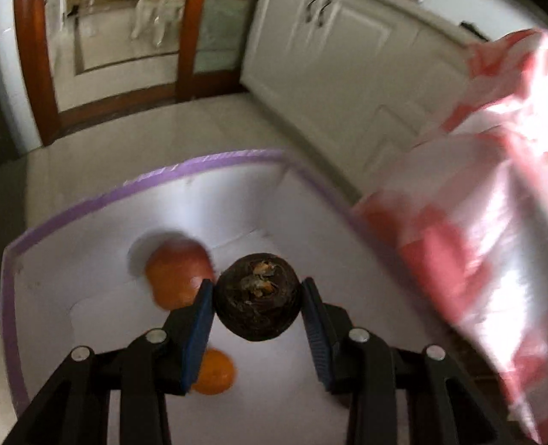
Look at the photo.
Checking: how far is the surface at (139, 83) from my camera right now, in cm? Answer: The surface at (139, 83) sits about 126.0 cm away.
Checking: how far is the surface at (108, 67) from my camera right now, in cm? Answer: The surface at (108, 67) sits about 132.8 cm away.
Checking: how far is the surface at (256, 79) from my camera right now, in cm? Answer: The surface at (256, 79) sits about 118.7 cm away.
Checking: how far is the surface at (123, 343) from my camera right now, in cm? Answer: The surface at (123, 343) sits about 19.6 cm away.
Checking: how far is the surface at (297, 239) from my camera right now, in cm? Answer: The surface at (297, 239) sits about 26.3 cm away.
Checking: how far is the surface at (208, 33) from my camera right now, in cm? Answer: The surface at (208, 33) sits about 108.7 cm away.
